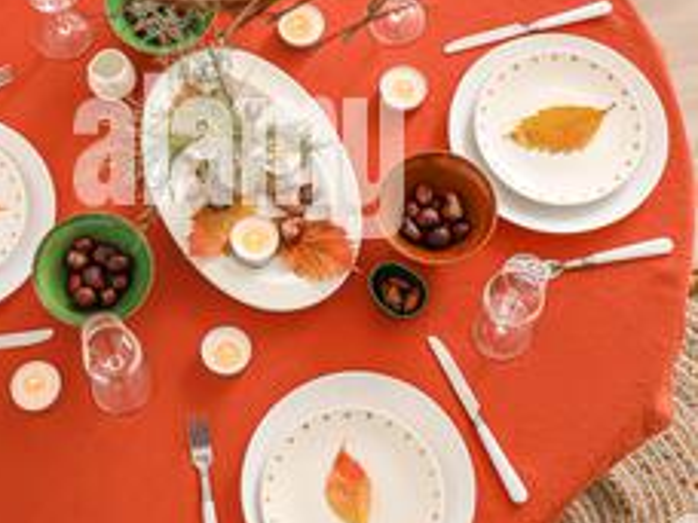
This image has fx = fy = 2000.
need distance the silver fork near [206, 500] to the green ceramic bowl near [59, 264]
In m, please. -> 0.32
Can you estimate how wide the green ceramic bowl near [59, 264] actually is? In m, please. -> 0.14
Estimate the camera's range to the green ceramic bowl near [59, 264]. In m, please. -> 2.29
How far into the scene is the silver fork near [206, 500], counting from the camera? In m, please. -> 2.22
